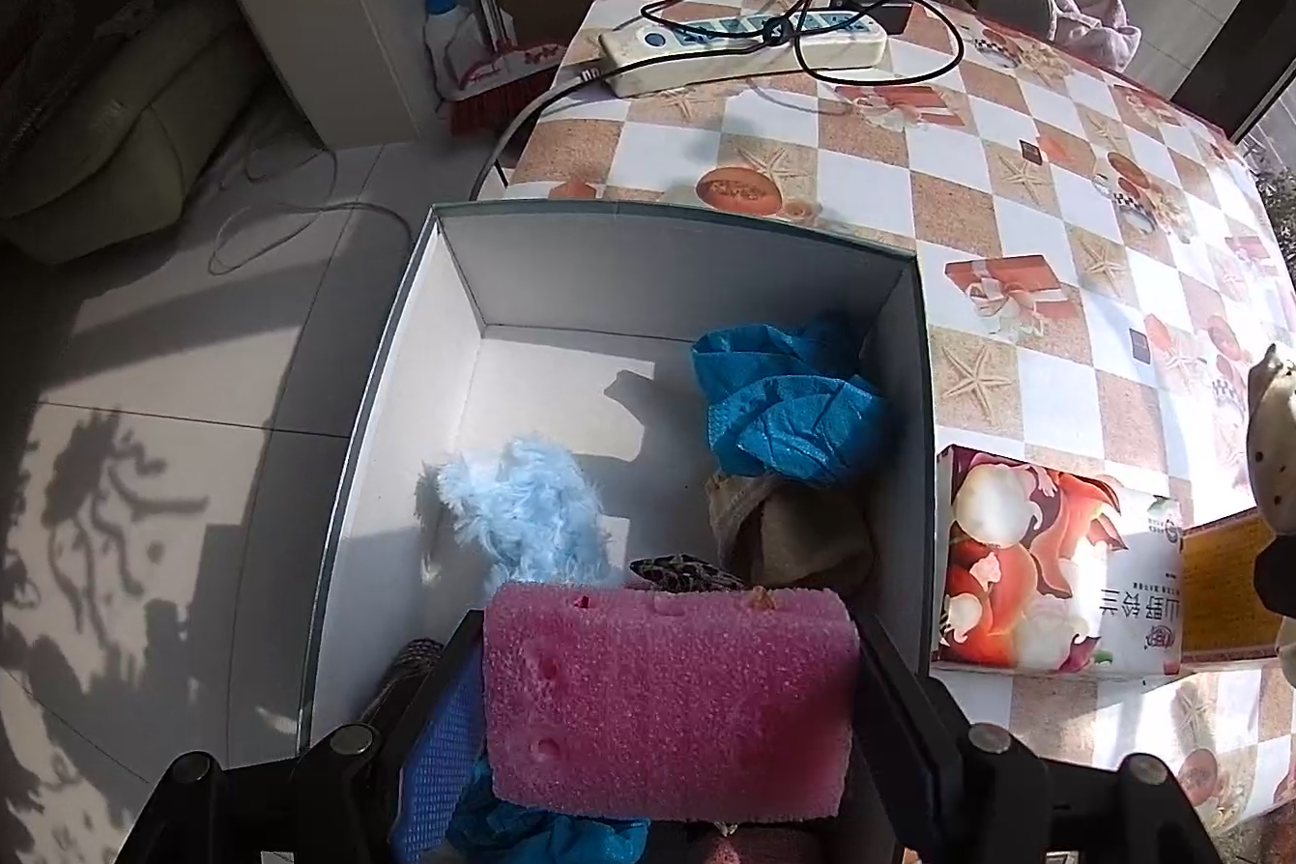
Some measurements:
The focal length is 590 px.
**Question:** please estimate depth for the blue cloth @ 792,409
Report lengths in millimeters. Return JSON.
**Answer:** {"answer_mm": 212}

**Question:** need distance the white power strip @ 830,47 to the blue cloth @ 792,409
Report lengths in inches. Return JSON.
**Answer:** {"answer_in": 13.3}

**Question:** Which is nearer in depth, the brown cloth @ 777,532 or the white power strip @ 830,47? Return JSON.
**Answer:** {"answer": "brown cloth"}

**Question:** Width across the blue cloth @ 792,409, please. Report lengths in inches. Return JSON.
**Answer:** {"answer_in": 2.5}

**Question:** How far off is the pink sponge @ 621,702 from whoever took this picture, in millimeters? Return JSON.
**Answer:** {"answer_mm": 99}

